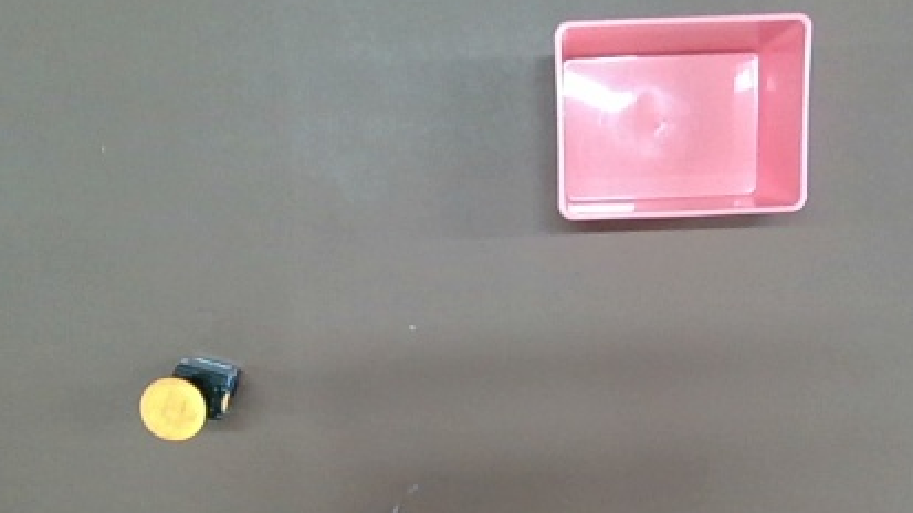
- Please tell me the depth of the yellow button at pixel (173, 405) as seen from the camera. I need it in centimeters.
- 50.9 cm
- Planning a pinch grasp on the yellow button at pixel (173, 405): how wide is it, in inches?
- 1.5 in
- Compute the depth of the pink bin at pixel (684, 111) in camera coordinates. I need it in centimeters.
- 55.0 cm
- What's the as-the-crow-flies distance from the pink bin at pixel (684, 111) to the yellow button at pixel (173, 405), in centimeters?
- 36.8 cm
